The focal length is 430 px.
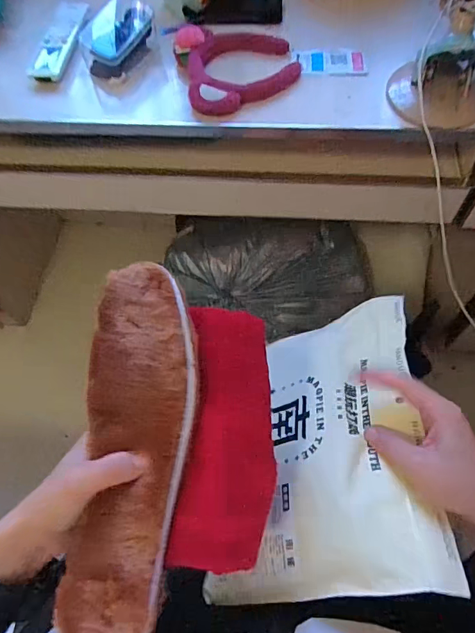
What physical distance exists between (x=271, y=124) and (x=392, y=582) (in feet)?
1.826

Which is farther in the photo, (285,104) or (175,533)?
(285,104)

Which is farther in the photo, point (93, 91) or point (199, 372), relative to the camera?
point (93, 91)

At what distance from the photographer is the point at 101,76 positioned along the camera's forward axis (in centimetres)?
63.2

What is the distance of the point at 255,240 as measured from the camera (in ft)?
3.328

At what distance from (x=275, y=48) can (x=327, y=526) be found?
638 mm

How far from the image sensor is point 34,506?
0.305 meters

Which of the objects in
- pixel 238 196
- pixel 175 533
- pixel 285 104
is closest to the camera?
pixel 175 533

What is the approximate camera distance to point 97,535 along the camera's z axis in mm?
284

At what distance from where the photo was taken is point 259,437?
32.3cm

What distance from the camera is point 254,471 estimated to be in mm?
314

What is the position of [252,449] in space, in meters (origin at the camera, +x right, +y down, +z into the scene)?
(0.011, 0.099, 0.318)

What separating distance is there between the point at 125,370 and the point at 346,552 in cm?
21.3

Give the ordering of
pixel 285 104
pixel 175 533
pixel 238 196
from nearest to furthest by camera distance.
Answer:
pixel 175 533 → pixel 285 104 → pixel 238 196

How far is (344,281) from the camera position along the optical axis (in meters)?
1.081

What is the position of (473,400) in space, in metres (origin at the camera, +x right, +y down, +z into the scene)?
(0.603, 0.217, 1.089)

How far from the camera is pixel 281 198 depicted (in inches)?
39.57

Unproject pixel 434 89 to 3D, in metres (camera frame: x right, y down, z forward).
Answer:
(0.257, -0.296, 0.559)

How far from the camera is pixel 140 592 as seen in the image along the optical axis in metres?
0.264

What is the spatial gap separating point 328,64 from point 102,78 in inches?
13.06

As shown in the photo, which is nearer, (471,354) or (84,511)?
(84,511)

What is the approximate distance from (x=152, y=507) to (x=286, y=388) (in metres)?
0.207

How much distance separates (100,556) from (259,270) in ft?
2.670
